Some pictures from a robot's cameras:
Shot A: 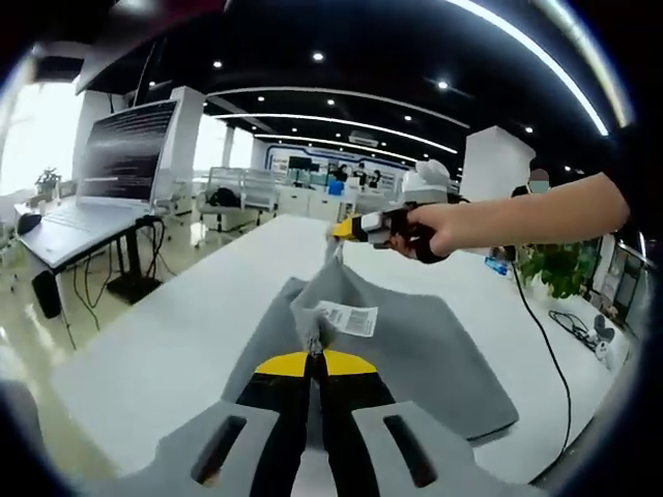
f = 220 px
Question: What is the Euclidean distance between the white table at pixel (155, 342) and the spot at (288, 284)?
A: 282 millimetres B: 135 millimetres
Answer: A

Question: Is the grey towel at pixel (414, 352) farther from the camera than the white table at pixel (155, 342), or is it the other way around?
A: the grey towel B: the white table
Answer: A

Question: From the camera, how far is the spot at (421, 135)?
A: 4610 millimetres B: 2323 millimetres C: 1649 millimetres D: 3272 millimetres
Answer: A

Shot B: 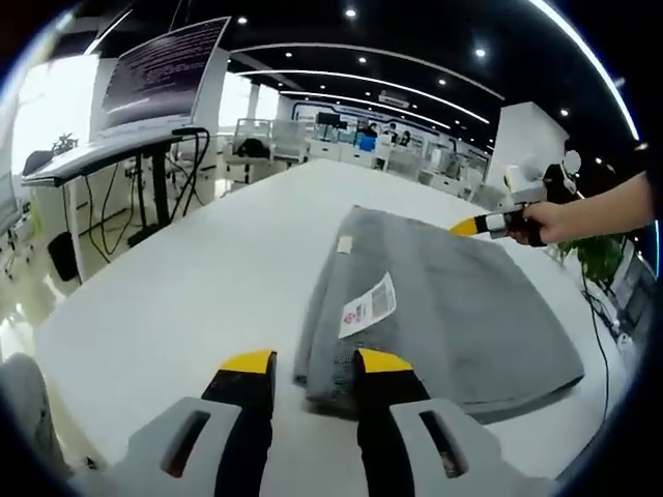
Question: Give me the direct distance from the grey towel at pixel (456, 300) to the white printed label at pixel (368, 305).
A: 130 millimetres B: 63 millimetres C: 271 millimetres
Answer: A

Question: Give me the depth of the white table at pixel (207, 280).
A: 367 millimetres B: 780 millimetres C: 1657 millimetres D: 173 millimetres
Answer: D

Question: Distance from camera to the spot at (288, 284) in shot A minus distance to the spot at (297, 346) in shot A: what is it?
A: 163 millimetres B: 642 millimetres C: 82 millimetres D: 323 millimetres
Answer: A

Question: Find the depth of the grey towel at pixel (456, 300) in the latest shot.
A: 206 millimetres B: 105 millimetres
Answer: A

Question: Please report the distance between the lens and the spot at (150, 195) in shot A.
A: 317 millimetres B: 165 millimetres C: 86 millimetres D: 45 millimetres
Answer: A

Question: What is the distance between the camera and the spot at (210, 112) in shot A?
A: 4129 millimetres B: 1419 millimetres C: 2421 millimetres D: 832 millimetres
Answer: A

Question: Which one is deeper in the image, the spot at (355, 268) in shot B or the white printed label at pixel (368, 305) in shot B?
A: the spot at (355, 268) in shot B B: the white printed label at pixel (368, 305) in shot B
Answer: A

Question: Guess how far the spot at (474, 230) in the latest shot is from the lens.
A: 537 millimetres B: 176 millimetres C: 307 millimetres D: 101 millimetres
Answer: C

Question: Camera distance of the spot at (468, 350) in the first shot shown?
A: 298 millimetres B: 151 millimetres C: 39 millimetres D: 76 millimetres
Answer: A

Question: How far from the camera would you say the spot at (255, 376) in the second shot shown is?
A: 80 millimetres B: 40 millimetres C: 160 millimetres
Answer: A

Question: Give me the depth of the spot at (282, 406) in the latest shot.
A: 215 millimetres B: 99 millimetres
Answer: B

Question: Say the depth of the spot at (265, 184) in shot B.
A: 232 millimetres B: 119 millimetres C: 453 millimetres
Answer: C

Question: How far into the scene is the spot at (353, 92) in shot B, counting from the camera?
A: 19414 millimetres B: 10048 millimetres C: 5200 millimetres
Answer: C

